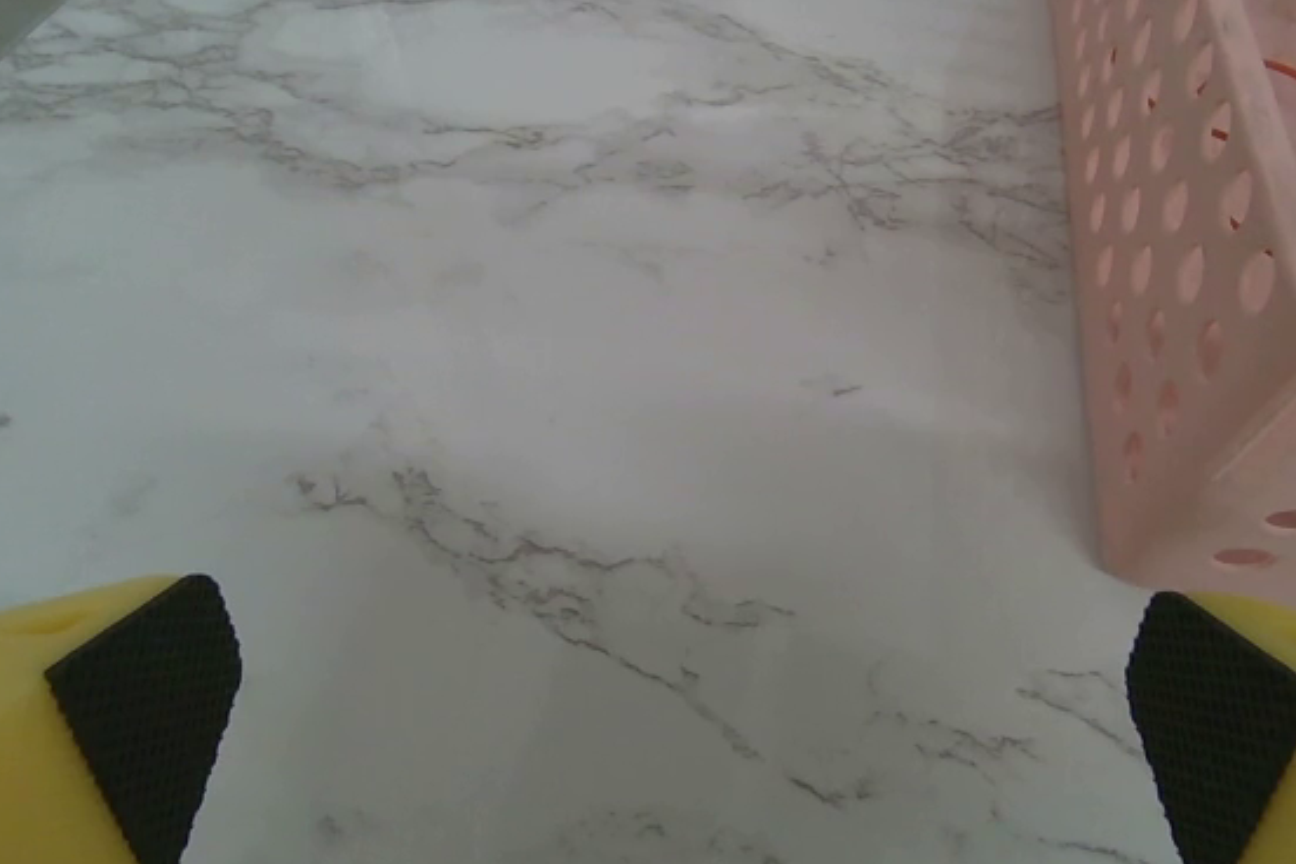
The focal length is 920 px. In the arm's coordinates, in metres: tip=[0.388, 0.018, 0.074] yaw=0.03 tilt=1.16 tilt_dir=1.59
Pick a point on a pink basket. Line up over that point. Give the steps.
Pink basket: pixel (1252, 381)
Going straight down, the gripper lands at: (671, 779)
Offset right in the picture ≈ 0.073 m
Offset up in the picture ≈ 0.035 m
Picture right, in the arm's axes = (cos(yaw), sin(yaw)) = (cos(0.03), sin(0.03)) = (1.000, 0.030)
Picture up, in the arm's axes = (-sin(yaw), cos(yaw)) = (-0.030, 1.000)
Move = offset right × picture right + offset up × picture up = 0.073 × (1.000, 0.030) + 0.035 × (-0.030, 1.000) = (0.072, 0.037) m
New position = tip + move = (0.388, 0.018) + (0.072, 0.037) = (0.460, 0.055) m
Distance to move = √(0.072² + 0.037²) = 0.081 m
Already lined up (within 0.02 m)? 0.081 ≥ 0.02, so no
